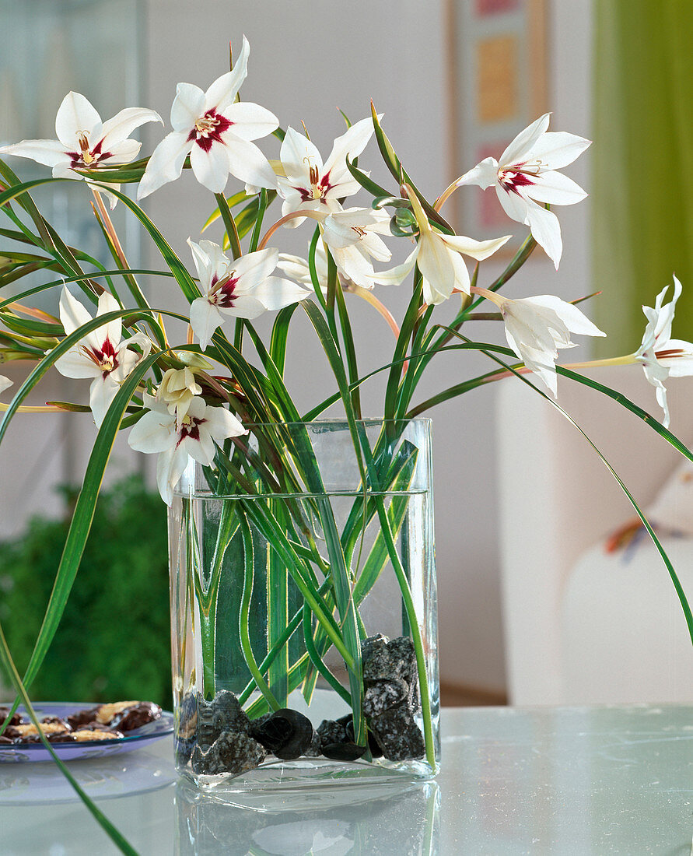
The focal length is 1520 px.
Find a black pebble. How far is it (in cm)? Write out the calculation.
Pixel: (284, 734)
Endpoints: (250, 728), (313, 738)
Apparent size = sqrt((313 - 250)^2 + (738 - 728)^2) = 64 px
Physical size: about 3.7 cm
Distance from the camera = focal length * physical size / apparent size = 1520 * 3.7 / 64 = 87.9 cm
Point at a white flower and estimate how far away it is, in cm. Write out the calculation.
Pixel: (214, 135)
Endpoints: (138, 198), (250, 103)
Apparent size = sqrt((250 - 138)^2 + (198 - 103)^2) = 147 px
Physical size: about 8.0 cm
Distance from the camera = focal length * physical size / apparent size = 1520 * 8.0 / 147 = 82.7 cm
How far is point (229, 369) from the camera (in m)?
0.91
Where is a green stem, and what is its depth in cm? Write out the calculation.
Pixel: (246, 615)
Endpoints: (242, 514), (273, 710)
Apparent size = sqrt((273 - 242)^2 + (710 - 514)^2) = 198 px
Physical size: about 11.8 cm
Distance from the camera = focal length * physical size / apparent size = 1520 * 11.8 / 198 = 90.6 cm
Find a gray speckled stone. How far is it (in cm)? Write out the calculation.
Pixel: (392, 696)
Endpoints: (384, 636), (401, 760)
Apparent size = sqrt((401 - 384)^2 + (760 - 636)^2) = 125 px
Physical size: about 7.6 cm
Distance from the camera = focal length * physical size / apparent size = 1520 * 7.6 / 125 = 92.4 cm
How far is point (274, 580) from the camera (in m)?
0.91
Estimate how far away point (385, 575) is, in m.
0.93
